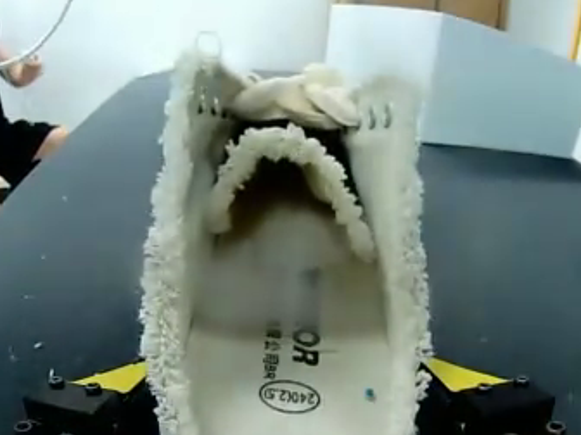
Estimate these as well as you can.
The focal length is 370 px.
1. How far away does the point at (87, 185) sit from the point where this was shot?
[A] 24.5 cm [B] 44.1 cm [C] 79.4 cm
A
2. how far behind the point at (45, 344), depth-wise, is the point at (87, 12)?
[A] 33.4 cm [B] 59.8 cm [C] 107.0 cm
C
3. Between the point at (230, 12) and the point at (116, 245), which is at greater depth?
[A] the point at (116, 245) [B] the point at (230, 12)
B
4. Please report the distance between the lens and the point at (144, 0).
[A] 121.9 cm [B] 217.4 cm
A
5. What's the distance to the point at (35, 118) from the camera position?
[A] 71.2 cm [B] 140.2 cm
B
